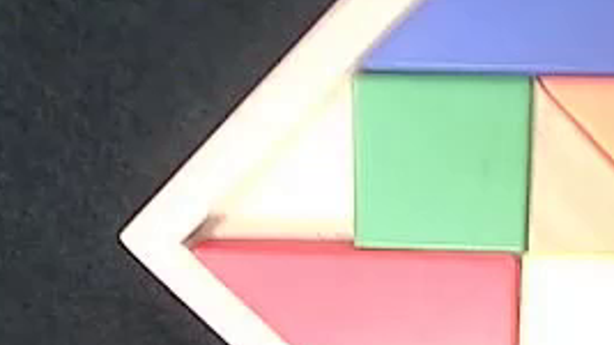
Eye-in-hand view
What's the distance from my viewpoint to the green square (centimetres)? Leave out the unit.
21.1
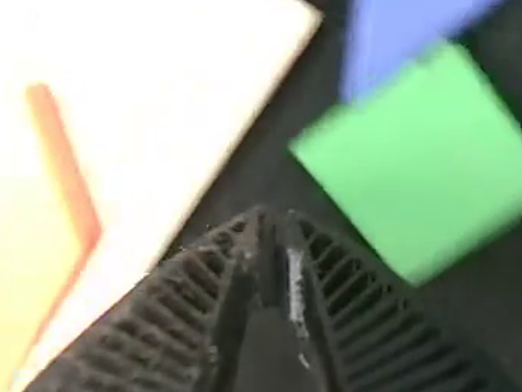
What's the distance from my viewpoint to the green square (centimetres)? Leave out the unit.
13.4
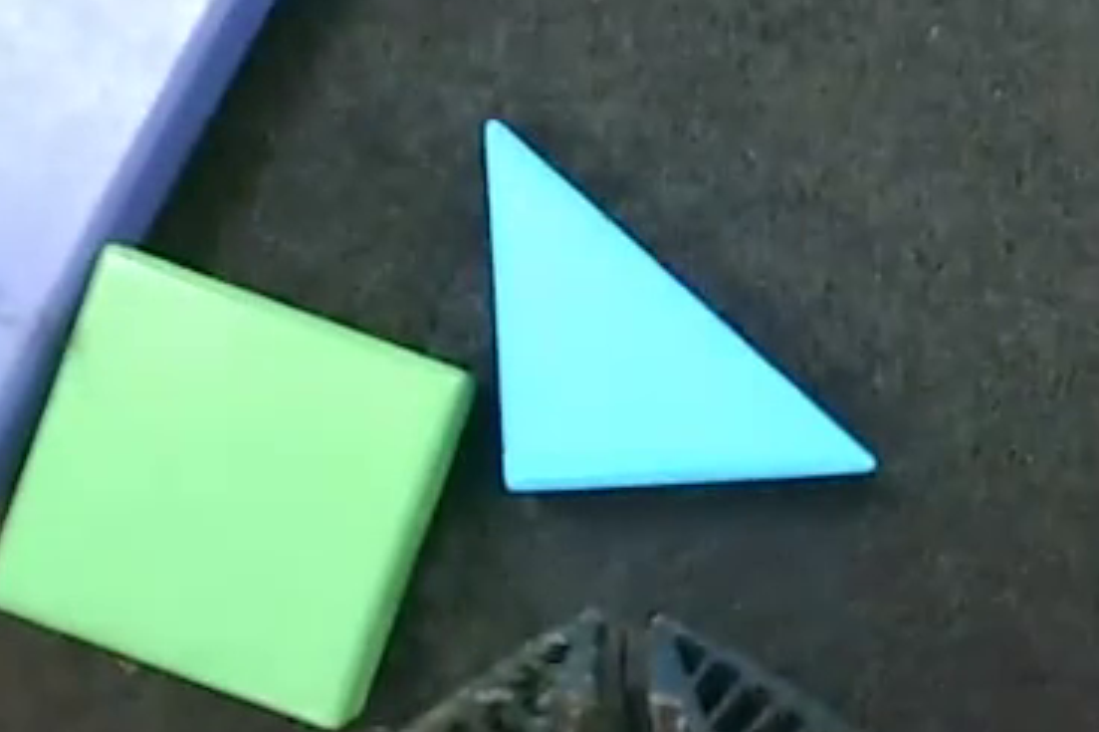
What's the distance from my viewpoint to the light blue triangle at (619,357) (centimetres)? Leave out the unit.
12.8
